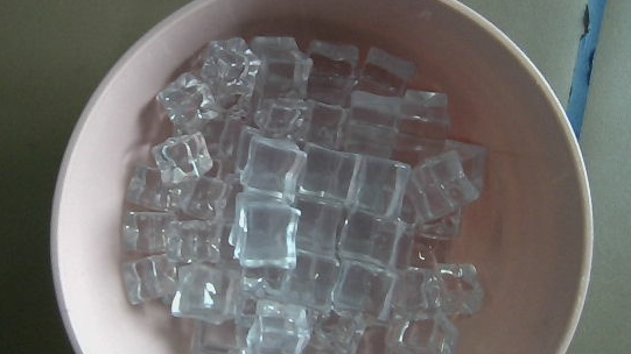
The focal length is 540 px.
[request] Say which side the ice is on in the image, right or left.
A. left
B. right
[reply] A
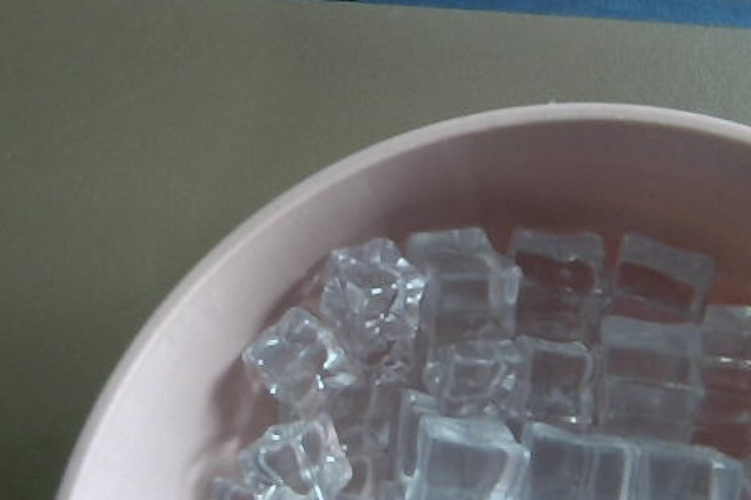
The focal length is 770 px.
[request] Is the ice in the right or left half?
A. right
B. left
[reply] A
